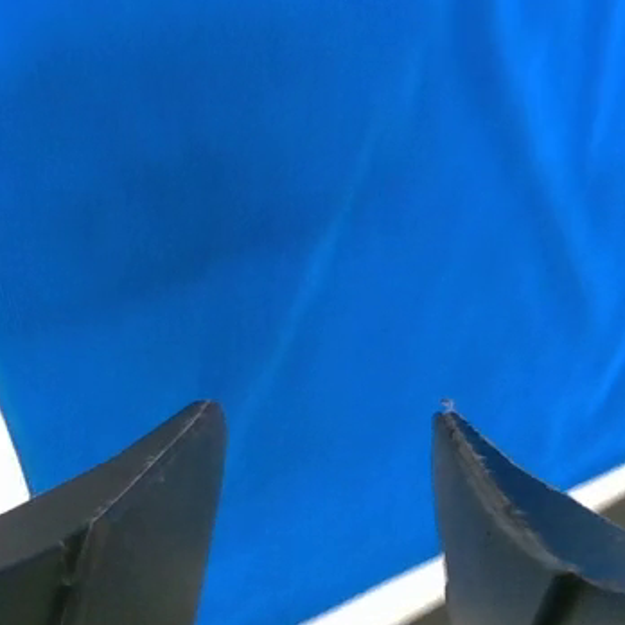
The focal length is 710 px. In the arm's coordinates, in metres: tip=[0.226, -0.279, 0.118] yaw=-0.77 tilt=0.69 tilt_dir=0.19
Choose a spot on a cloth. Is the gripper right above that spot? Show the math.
Cloth: at (318, 173)
Going straight down, the gripper lands at: (205, 301)
Gap right in the picture: about 0.041 m
Gap up in the picture: about 0.041 m
Picture right, in the arm's axes = (cos(yaw), sin(yaw)) = (cos(-0.77), sin(-0.77)) = (0.718, -0.696)
Picture up, in the arm's axes = (-sin(yaw), cos(yaw)) = (0.696, 0.718)
Move = gap right * picture right + gap up * picture up = 0.041 * (0.718, -0.696) + 0.041 * (0.696, 0.718) = (0.058, 0.001) m
Target = tip + move = (0.226, -0.279) + (0.058, 0.001) = (0.284, -0.278) m
Distance to move = sqrt(0.058^2 + 0.001^2) = 0.058 m
Lined up (within 0.02 m)? 0.058 >= 0.02, so no
